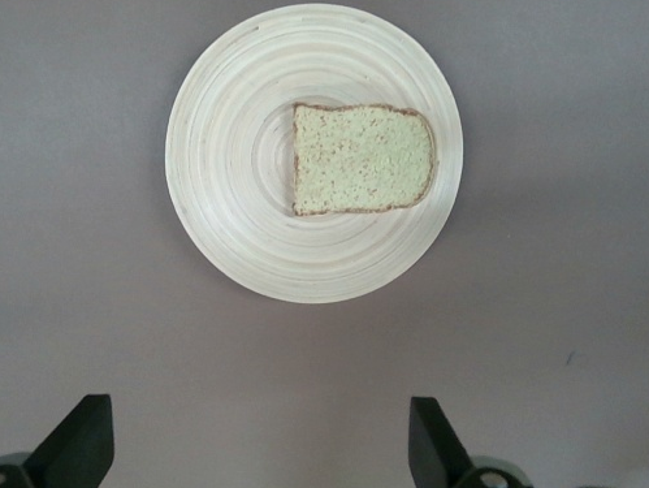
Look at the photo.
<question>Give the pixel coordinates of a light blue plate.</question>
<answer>I don't see the light blue plate anywhere in the frame.</answer>
<question>What's the camera depth reading for point (216, 146) in mm? Tell me briefly.</question>
<answer>From the lens, point (216, 146) is about 516 millimetres away.</answer>
